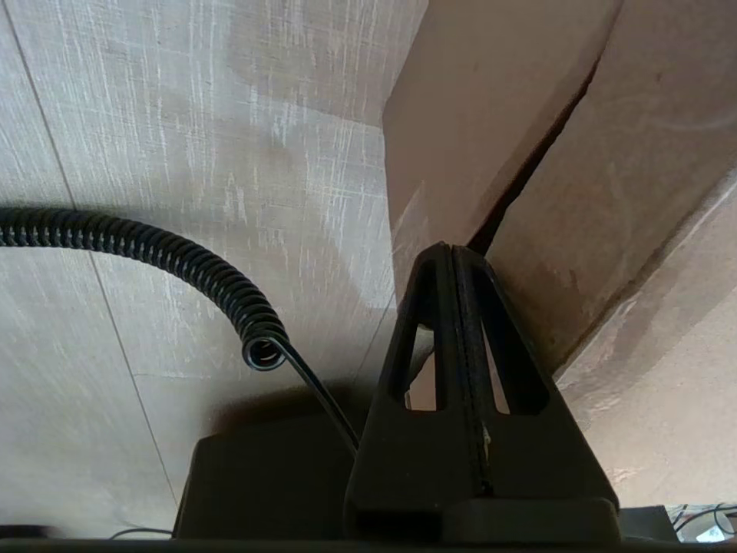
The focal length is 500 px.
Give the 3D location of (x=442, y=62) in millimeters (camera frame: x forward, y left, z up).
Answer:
(197, -29, 85)

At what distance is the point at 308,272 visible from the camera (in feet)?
1.227

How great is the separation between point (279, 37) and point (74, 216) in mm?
166

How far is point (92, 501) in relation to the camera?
2.692 ft

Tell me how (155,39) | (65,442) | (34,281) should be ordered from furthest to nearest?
1. (65,442)
2. (34,281)
3. (155,39)

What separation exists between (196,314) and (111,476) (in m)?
0.464

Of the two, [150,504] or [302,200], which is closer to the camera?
[302,200]

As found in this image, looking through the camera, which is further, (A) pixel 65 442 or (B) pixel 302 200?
(A) pixel 65 442

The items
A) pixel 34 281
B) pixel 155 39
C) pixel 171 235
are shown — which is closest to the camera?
pixel 155 39

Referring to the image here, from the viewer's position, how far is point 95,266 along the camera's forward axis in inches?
14.21

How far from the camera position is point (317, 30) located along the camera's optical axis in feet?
0.751

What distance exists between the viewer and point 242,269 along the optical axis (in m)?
0.367

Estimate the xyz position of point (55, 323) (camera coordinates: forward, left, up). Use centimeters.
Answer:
(41.6, 25.2, -3.8)

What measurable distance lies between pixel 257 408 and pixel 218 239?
0.945 ft

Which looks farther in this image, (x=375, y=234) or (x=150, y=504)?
(x=150, y=504)

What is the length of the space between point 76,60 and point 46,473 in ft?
2.168

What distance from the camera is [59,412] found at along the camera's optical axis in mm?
551

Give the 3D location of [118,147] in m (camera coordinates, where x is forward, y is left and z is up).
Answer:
(0.276, 0.134, 0.069)

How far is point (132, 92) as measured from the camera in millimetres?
250

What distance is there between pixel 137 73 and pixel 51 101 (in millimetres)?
48

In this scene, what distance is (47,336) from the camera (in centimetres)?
43.0

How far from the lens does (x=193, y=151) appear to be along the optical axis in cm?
28.1

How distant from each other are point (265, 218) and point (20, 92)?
0.442ft
